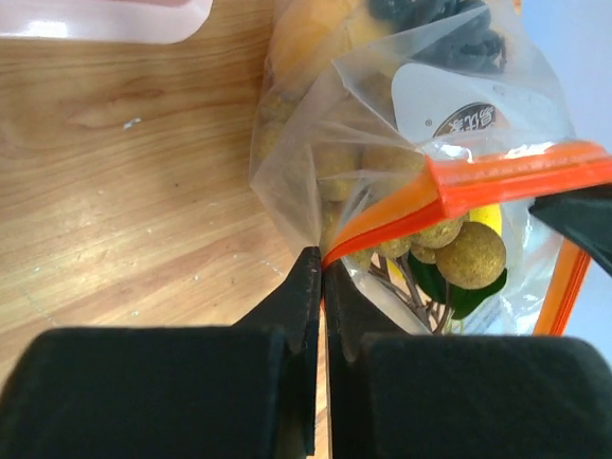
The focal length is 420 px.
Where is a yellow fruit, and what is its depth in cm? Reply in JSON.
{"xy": [471, 262], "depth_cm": 16.1}
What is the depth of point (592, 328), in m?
0.672
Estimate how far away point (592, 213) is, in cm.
11.8
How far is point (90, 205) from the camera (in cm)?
19.8
